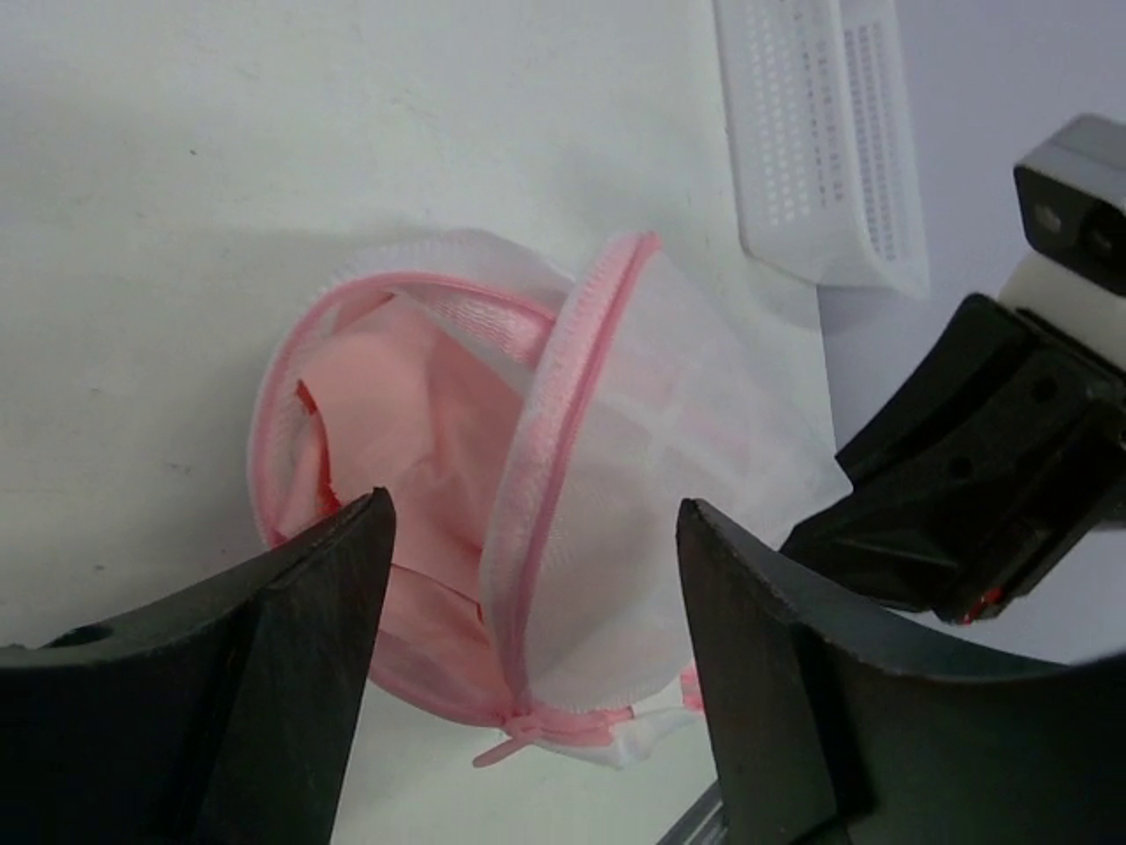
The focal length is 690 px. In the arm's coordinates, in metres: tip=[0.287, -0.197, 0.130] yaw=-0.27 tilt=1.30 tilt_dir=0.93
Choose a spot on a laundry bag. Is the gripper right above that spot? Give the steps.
Laundry bag: pixel (537, 412)
Going straight down, the gripper lands at: (533, 508)
Error right in the picture ≈ -0.011 m
Error up in the picture ≈ 0.018 m
Picture right, in the arm's axes = (cos(yaw), sin(yaw)) = (cos(-0.27), sin(-0.27)) = (0.964, -0.267)
Picture up, in the arm's axes = (-sin(yaw), cos(yaw)) = (0.267, 0.964)
Move = error right × picture right + error up × picture up = -0.011 × (0.964, -0.267) + 0.018 × (0.267, 0.964) = (-0.006, 0.020) m
Goal = tip + move = (0.287, -0.197) + (-0.006, 0.020) = (0.281, -0.177) m
Length of the move = √((-0.006)² + 0.020²) = 0.021 m
Lined up (within 0.02 m)? 0.021 ≥ 0.02, so no
